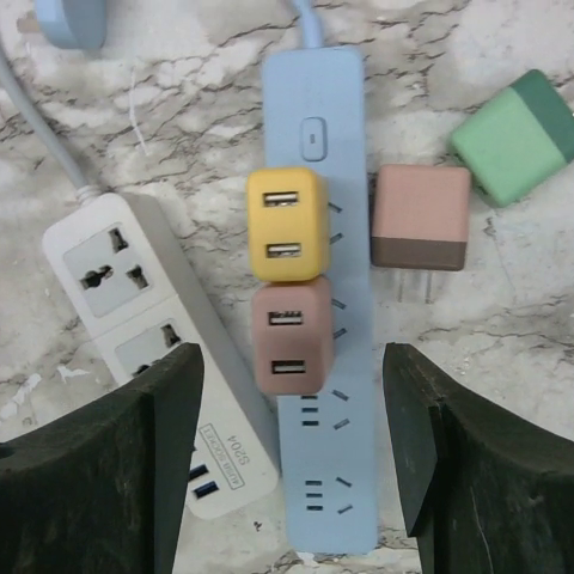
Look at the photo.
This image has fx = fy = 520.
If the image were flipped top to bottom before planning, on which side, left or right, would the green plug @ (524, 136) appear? right
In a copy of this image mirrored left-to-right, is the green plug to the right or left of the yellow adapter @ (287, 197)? left
